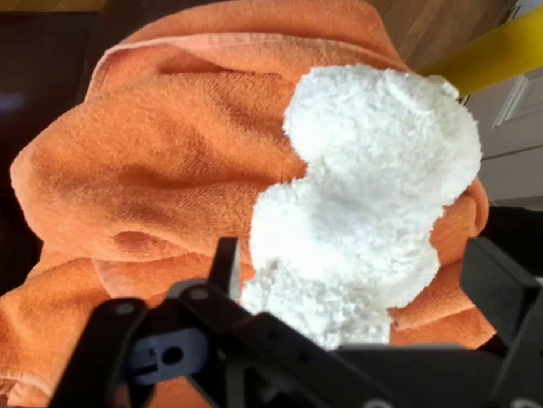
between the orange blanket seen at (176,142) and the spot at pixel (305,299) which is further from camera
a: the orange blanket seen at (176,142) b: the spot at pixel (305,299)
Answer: a
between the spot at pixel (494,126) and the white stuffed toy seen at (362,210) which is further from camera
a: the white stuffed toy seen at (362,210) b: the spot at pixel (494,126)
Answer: b
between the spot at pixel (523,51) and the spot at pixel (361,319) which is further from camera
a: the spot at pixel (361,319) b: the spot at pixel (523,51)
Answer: b
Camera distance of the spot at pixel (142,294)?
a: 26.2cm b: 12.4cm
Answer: a
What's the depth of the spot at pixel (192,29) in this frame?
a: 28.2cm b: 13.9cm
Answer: a
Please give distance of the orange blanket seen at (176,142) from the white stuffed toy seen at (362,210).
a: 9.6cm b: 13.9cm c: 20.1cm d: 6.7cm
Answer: b
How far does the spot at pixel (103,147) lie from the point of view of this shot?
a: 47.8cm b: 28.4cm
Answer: b
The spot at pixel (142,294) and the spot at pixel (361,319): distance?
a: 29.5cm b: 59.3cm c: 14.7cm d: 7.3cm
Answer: c
